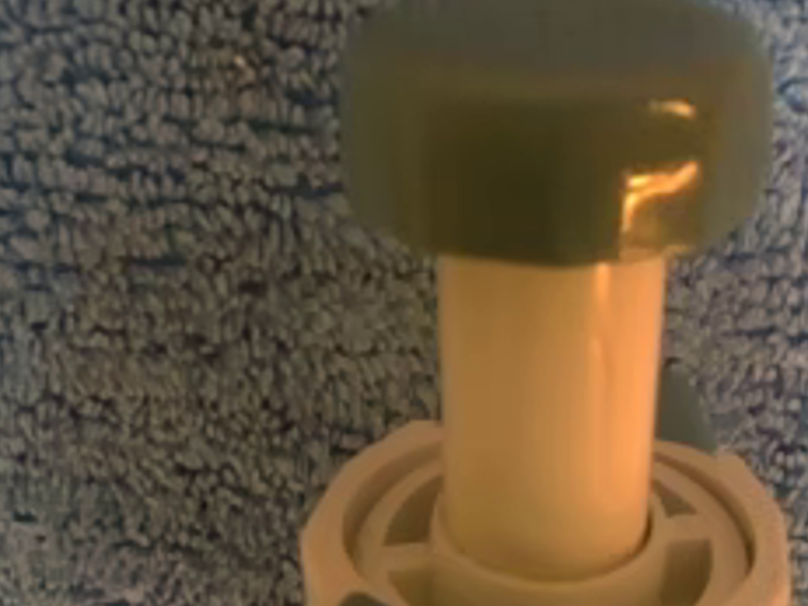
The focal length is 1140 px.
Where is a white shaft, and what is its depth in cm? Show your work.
Position in the image: (547, 327)
Opposite edges: (443, 416), (653, 419)
Apparent size = sqrt((653 - 443)^2 + (419 - 416)^2) = 210 px
True size ≈ 1.4 cm
Distance = focal length * true size / apparent size = 1140 * 1.4 / 210 = 7.6 cm
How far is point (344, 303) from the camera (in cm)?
10.6
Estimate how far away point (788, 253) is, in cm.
10.2
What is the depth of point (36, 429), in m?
0.11
